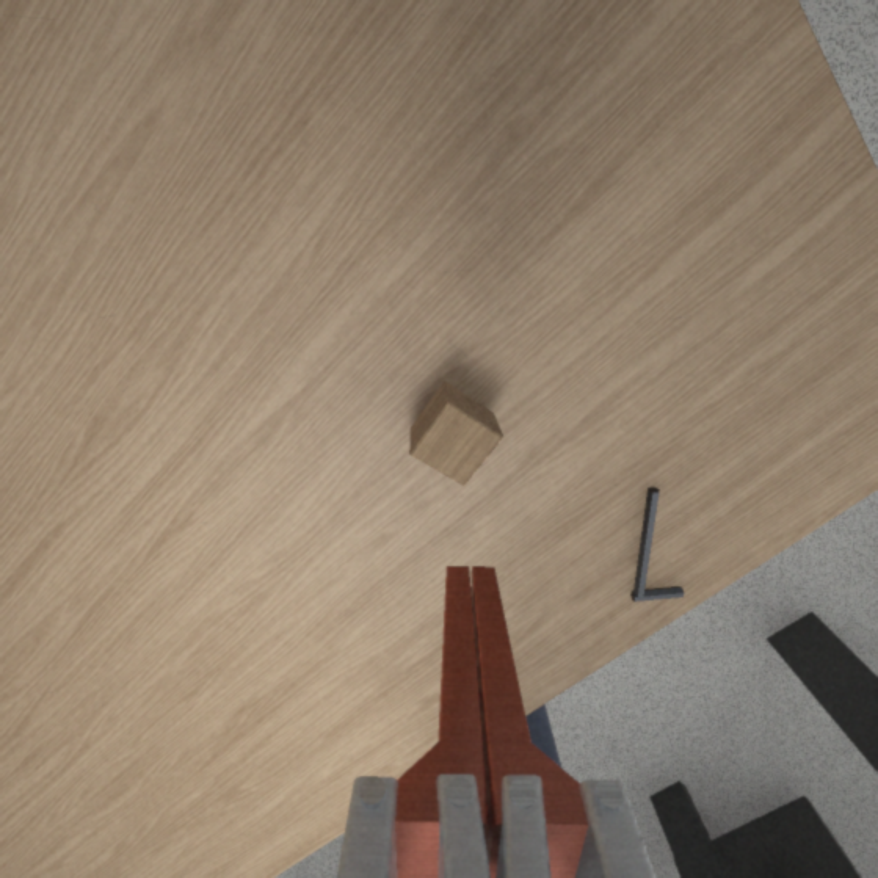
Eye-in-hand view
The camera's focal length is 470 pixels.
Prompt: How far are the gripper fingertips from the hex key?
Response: 19.9cm away.

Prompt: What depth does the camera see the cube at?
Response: Close to 22.7cm.

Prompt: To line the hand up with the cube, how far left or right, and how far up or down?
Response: That's 0.3cm to the left and 0.9cm up.

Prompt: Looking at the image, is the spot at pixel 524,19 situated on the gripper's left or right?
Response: Right.

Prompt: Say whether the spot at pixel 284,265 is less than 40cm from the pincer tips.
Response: yes

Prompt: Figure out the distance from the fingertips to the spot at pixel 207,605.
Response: About 23.7cm from the spot at pixel 207,605.

